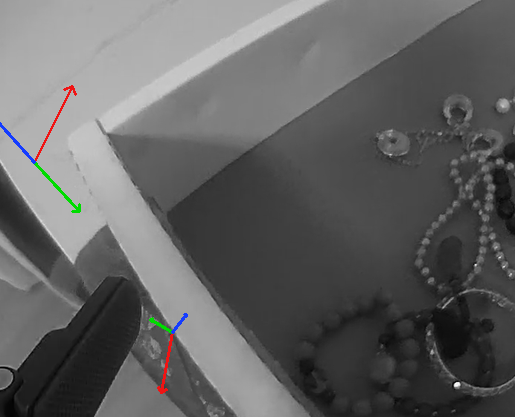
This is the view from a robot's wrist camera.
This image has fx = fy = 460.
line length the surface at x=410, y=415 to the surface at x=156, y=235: 174 mm
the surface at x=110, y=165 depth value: 214 mm
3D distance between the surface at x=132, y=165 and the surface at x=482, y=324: 226 mm
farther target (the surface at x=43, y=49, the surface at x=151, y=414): The surface at x=151, y=414
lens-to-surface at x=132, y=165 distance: 258 mm
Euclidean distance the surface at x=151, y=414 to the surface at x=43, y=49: 751 mm
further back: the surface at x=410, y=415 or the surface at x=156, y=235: The surface at x=410, y=415
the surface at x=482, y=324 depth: 244 mm
